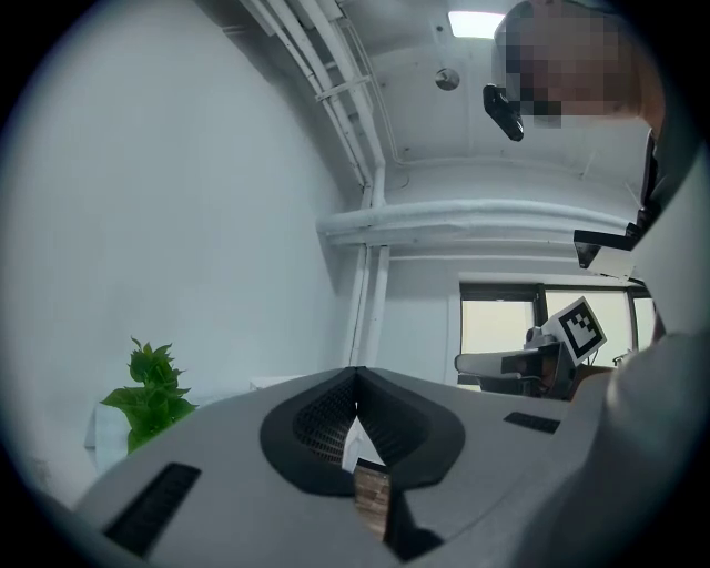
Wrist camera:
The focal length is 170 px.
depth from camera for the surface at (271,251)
Its depth is about 93 centimetres.
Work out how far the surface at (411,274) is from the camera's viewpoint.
146 centimetres.
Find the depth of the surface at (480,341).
It's 130 centimetres away.
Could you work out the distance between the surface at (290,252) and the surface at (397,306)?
About 96 centimetres.
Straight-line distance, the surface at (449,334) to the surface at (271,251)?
Somewhere around 140 centimetres.
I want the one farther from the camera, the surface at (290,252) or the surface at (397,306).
The surface at (397,306) is the farther one.
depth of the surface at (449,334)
It's roughly 118 centimetres from the lens.
